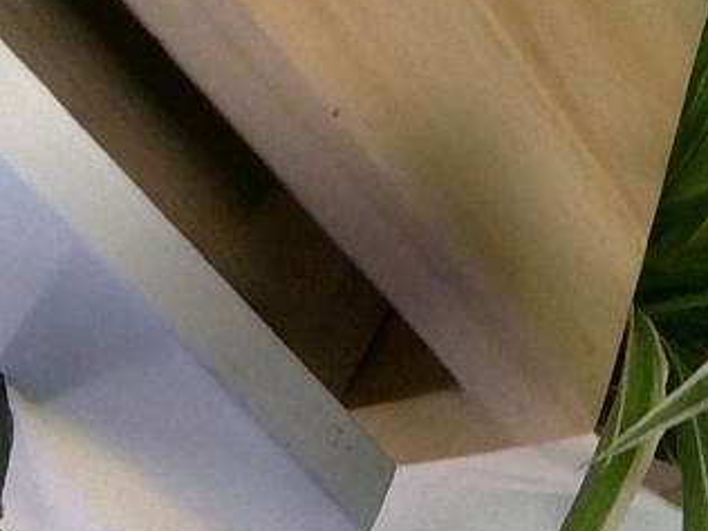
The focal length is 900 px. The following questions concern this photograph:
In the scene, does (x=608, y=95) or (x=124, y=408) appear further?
(x=608, y=95)

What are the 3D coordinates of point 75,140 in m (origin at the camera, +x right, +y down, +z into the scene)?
(-0.025, -0.011, 0.079)

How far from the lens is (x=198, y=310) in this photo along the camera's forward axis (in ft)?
0.28

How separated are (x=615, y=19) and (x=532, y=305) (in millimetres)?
56

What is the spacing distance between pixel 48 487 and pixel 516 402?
0.07 meters

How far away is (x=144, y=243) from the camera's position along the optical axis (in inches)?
3.25

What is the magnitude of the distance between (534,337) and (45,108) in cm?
5.5

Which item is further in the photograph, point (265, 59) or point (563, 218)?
point (563, 218)

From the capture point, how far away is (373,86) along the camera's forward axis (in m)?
0.09

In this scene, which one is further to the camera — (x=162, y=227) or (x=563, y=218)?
(x=563, y=218)

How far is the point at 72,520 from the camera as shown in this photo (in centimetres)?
12.7

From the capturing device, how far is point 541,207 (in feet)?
0.34

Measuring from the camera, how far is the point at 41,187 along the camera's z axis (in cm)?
7.6

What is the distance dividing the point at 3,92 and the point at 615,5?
93 millimetres

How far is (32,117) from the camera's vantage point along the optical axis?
77 millimetres

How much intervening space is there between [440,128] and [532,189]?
1.5cm

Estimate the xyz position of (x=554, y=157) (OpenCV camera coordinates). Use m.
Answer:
(0.024, -0.013, 0.109)

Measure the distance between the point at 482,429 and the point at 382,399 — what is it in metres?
0.01

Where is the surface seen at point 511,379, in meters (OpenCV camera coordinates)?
(0.017, 0.012, 0.099)

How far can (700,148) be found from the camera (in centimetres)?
25.5

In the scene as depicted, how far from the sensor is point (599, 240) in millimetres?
110
